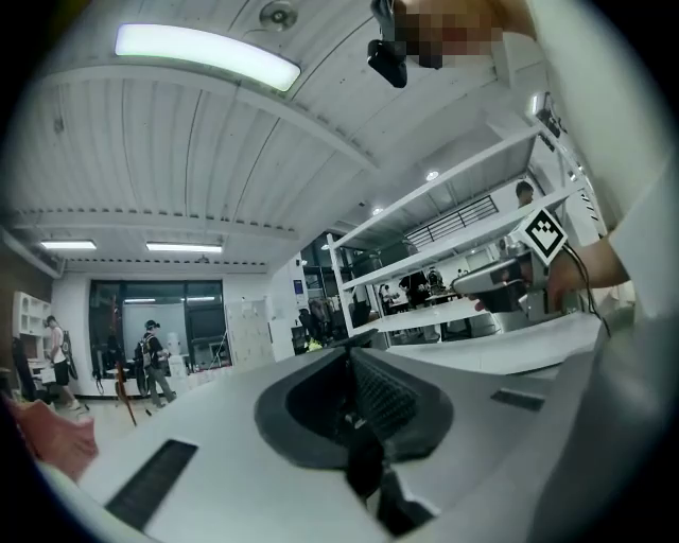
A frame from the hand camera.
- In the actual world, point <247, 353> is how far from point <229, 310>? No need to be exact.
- That's roughly 1.1 meters.
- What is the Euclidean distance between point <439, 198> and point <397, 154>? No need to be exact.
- Best guess: 1.0 meters.
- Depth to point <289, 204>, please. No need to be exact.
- I'd estimate 2.3 meters.
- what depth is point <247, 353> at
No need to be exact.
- 3.0 meters, roughly.
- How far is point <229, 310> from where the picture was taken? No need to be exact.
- 3.1 meters from the camera.
